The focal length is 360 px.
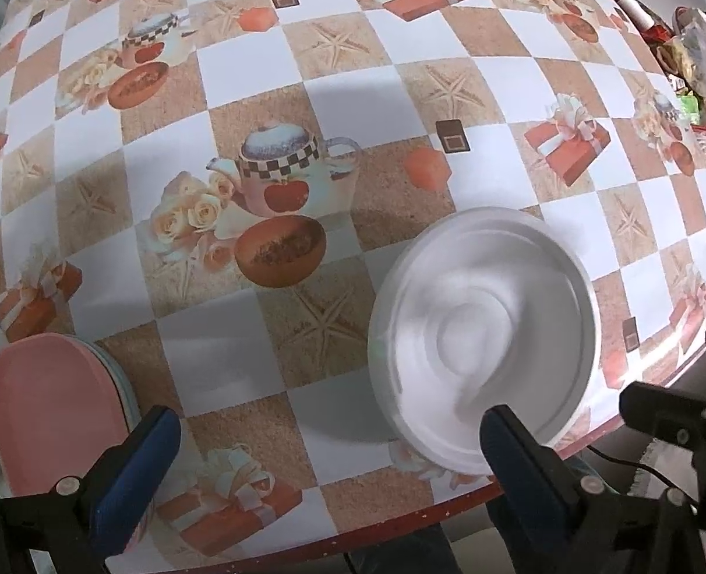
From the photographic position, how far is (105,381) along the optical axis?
0.505 feet

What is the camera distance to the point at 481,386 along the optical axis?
20.1cm

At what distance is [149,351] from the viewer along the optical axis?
192 millimetres

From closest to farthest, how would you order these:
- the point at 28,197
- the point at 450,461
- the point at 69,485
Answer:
the point at 69,485
the point at 450,461
the point at 28,197

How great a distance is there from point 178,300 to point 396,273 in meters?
0.129

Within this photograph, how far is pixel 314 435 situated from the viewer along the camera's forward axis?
19.9 cm

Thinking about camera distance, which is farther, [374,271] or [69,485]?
[374,271]

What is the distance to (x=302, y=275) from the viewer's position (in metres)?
0.204

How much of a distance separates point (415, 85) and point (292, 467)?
0.262m

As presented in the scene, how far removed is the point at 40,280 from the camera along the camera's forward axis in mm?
185

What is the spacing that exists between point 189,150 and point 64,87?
0.160m

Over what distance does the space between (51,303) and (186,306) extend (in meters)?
0.111

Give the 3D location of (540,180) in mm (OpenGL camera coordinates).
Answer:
(134, 76, -223)

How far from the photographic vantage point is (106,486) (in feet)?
0.197

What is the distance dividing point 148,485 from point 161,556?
19.0cm

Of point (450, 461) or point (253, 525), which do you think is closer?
point (450, 461)

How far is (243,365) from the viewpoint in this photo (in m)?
0.198

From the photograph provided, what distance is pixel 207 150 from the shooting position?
20.4 centimetres

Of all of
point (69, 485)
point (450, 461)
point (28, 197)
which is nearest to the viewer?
point (69, 485)

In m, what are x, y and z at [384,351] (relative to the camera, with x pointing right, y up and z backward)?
(0.014, -0.028, -0.157)

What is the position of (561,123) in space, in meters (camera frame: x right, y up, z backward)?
(0.167, 0.131, -0.230)

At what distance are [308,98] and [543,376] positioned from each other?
22.5cm

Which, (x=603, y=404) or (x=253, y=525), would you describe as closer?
(x=253, y=525)
